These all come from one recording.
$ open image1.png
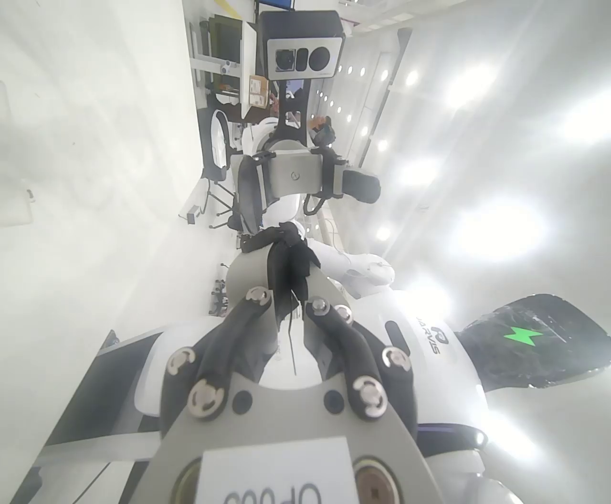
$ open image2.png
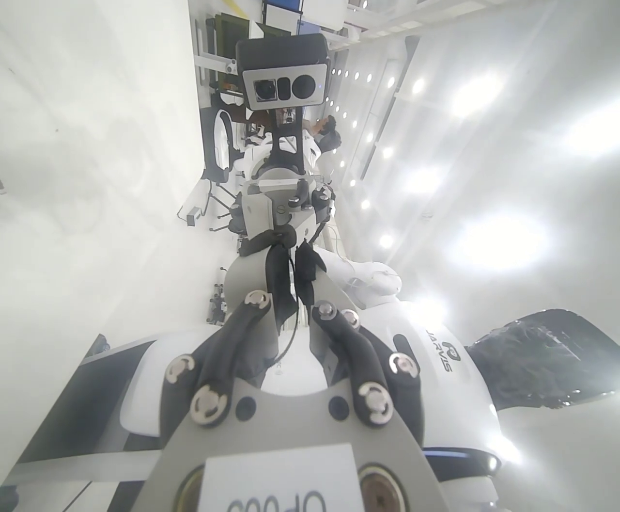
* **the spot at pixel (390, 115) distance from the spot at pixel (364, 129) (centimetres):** 71
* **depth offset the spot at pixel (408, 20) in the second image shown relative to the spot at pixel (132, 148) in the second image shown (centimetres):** 432
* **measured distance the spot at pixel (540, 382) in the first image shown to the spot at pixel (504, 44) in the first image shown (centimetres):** 524
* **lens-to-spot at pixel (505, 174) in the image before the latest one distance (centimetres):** 329
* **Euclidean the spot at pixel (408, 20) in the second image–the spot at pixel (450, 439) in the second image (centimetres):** 719
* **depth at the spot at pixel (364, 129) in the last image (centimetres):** 588
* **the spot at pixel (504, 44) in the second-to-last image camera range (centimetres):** 326
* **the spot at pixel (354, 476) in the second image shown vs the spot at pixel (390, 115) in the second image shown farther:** spot at pixel (390, 115) in the second image shown
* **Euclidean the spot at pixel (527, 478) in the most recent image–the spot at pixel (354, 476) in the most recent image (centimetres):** 474
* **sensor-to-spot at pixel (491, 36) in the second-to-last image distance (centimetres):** 340
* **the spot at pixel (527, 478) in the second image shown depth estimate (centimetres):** 268
